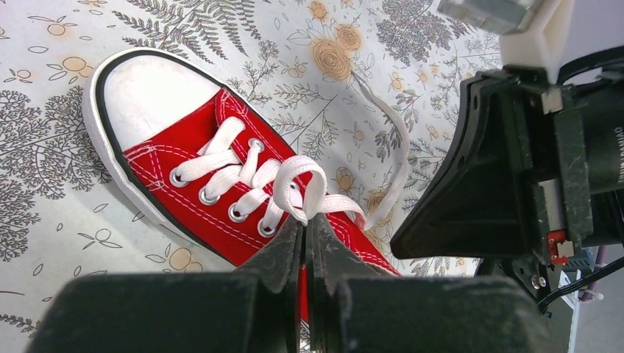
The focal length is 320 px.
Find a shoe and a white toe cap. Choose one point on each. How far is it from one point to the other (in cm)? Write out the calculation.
Shoe: pixel (207, 169), depth ≈ 15.4 cm
White toe cap: pixel (157, 91), depth ≈ 15.9 cm
Offset across the image ≈ 4.8 cm
Depth offset = 15.9 - 15.4 = 0.5 cm
Distance = √(offset across the image² + depth offset²) = √(4.8² + 0.5²) = 4.8 cm
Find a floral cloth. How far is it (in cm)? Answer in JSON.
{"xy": [282, 47], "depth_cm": 26.9}
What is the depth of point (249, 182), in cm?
16.2
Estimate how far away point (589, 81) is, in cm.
15.5
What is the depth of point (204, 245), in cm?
17.8
